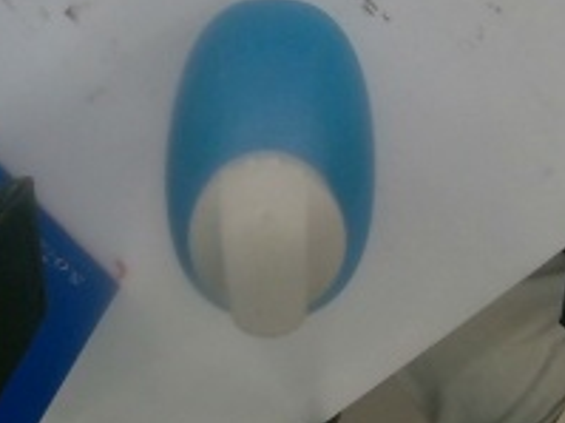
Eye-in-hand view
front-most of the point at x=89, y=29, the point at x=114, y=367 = The point at x=89, y=29
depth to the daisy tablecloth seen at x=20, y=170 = Daisy tablecloth not visible
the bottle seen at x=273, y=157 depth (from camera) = 5 in
